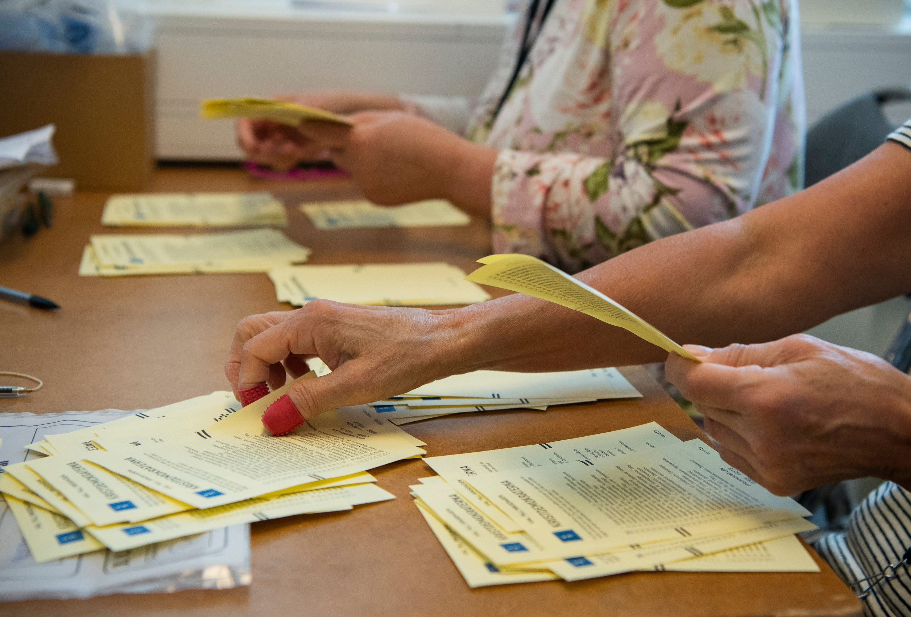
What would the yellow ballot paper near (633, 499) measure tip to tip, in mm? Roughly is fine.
194 millimetres.
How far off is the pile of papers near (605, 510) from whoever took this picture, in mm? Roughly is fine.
636 millimetres.
